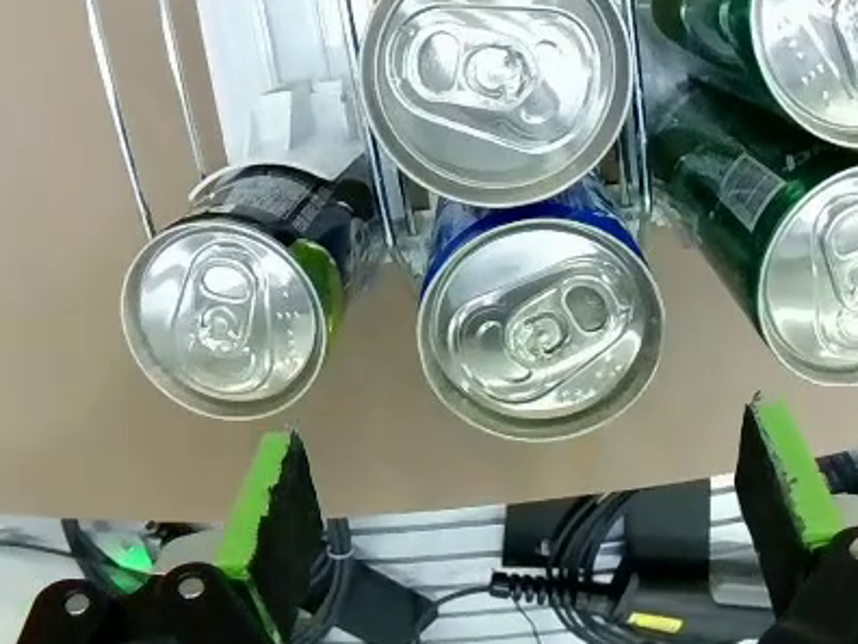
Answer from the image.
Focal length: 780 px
**Question:** Which side of the dark cola can at pixel 222,322 do I nudge, right or left, so it ends up farther from the middle of the image?
**Answer:** Right

**Question:** After a horizontal mirror of the image, is the dark cola can at pixel 222,322 found to the right or left of the blue can at pixel 540,322?
**Answer:** Right

